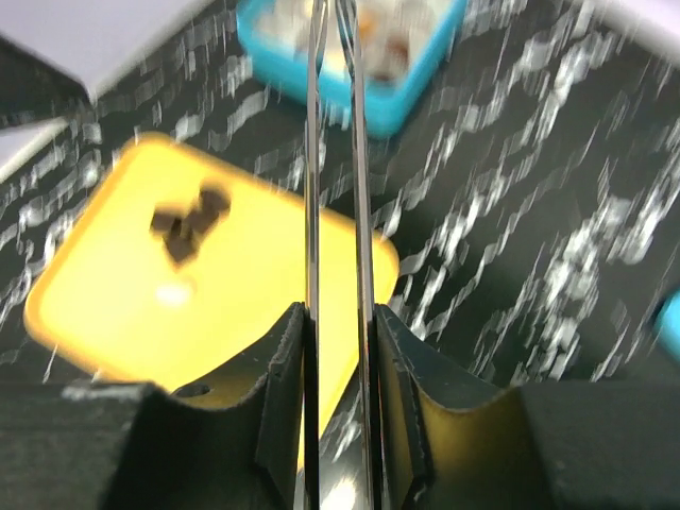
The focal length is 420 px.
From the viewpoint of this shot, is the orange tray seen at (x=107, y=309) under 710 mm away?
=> yes
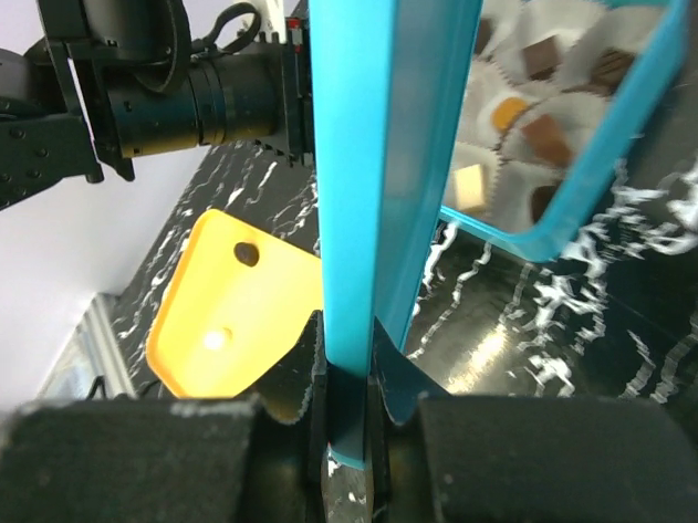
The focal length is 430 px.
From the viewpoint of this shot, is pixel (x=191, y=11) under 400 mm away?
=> no
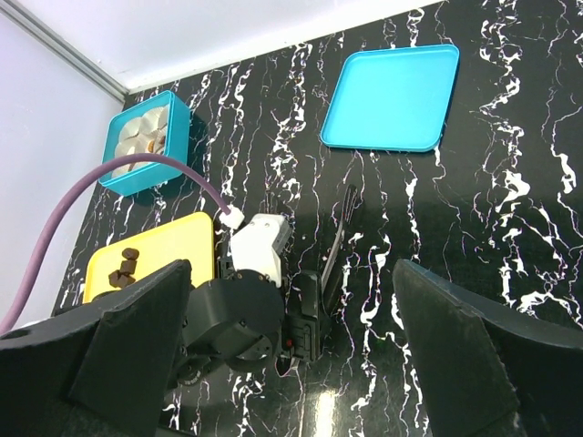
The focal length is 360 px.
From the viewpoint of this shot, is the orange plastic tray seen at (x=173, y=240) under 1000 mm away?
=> yes
